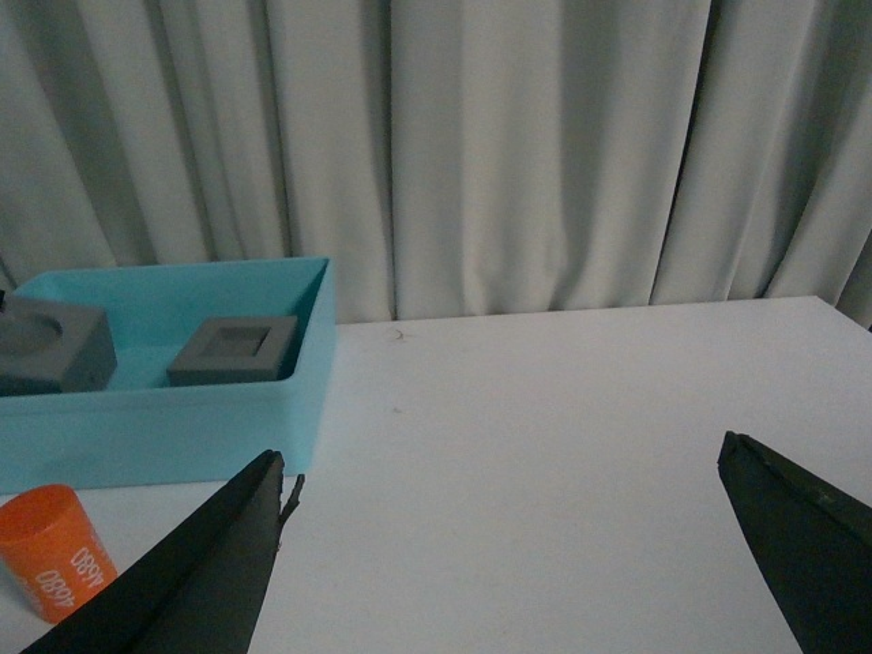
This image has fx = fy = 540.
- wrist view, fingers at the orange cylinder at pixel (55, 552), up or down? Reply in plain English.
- The gripper should go down.
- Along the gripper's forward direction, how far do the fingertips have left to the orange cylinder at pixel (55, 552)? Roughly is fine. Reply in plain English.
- 5 inches or so.
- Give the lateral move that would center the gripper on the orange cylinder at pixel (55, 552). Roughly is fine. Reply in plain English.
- Roughly 9 inches left.
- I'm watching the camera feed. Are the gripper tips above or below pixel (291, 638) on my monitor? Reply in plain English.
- The gripper tips appear above pixel (291, 638) in the image.
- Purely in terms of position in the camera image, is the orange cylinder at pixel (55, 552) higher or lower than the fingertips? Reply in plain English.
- The orange cylinder at pixel (55, 552) is lower in the camera image.
